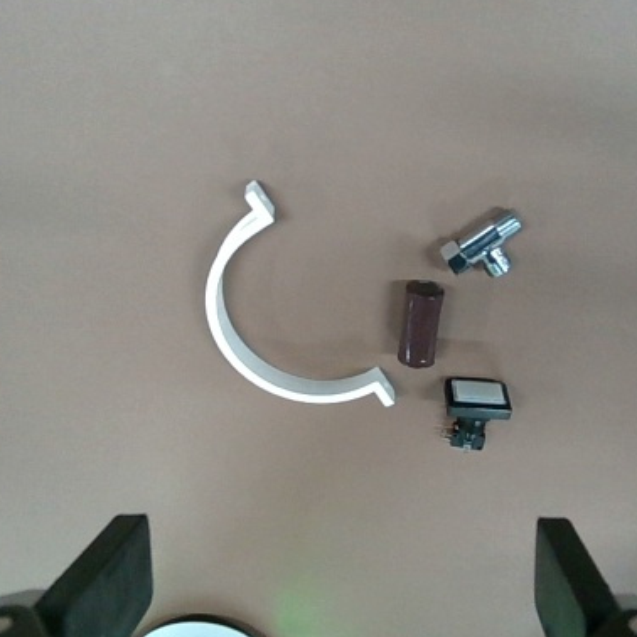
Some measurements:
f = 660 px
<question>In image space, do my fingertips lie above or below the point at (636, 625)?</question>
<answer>Above</answer>
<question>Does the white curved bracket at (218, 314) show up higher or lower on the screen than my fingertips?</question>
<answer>Higher</answer>
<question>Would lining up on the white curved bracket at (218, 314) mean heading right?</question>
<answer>No</answer>
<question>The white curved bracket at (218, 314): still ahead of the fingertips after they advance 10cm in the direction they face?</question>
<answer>Yes</answer>
